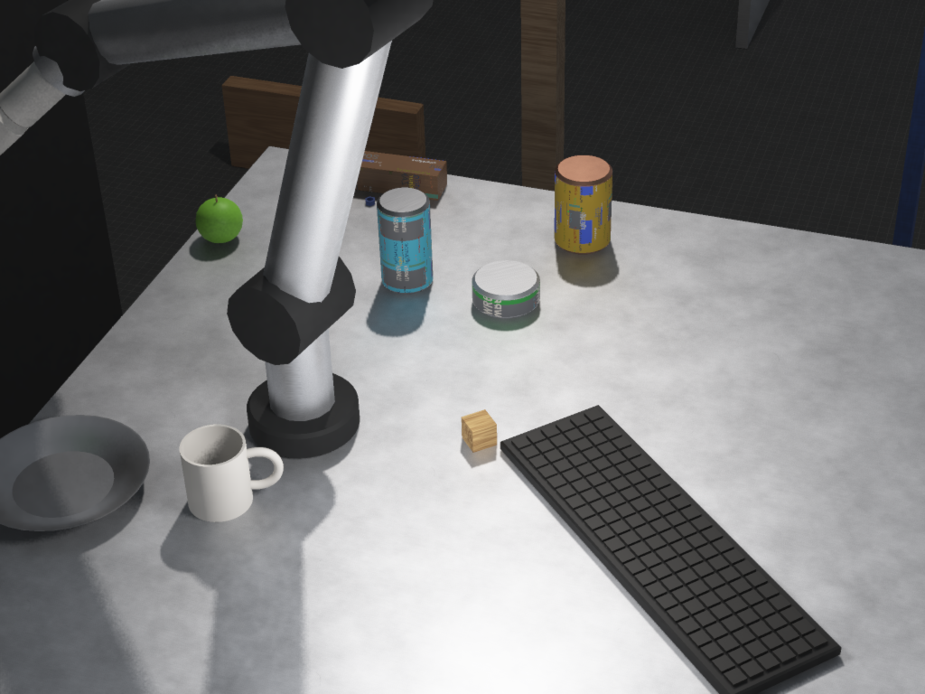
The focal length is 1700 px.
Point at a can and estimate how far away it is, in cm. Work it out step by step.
Position in the image: (506, 289)
Opposite edges: (471, 289), (539, 289)
Size in pixels = 539 − 471 = 68 px
Real size ≈ 8.4 cm
Depth = focal length × real size / size in pixels = 1700 × 8.4 / 68 = 210.0 cm
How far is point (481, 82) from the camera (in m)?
4.610
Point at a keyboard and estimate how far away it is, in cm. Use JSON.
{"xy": [670, 554], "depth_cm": 173.5}
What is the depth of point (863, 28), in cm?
481.2
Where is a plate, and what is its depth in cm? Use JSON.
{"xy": [69, 472], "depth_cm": 188.4}
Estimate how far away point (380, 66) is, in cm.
159.7
